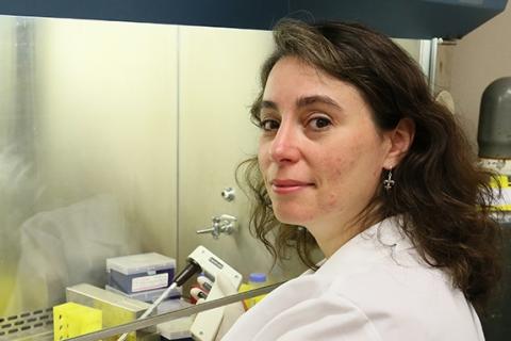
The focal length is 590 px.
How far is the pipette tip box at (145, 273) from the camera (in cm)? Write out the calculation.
Edges: (106, 276), (175, 267)
True span ~ 17.2 cm
Apparent span = sqrt((175 - 106)**2 + (276 - 267)**2) = 70 px
Distance from the camera = focal length * true span / apparent span = 590 * 17.2 / 70 = 145.0 cm
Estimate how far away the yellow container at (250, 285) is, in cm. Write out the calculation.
Edges: (250, 273), (250, 307)
True span ~ 9.3 cm
Apparent span = 307 - 273 = 34 px
Distance from the camera = focal length * true span / apparent span = 590 * 9.3 / 34 = 161.4 cm
